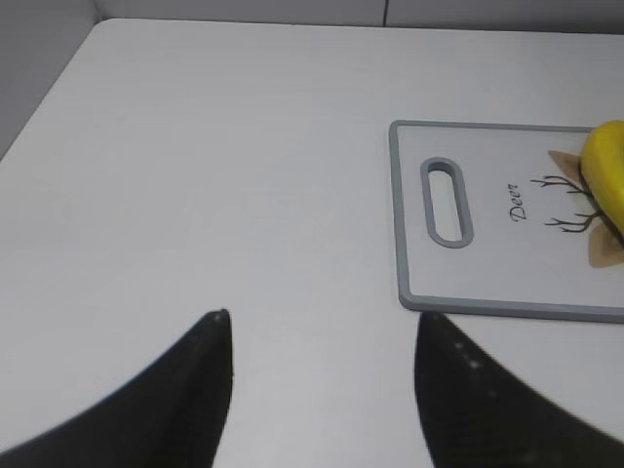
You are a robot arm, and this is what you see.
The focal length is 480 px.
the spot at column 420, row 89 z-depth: 0.560 meters
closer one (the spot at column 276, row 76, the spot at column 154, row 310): The spot at column 154, row 310
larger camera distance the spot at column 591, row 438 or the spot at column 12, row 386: The spot at column 12, row 386
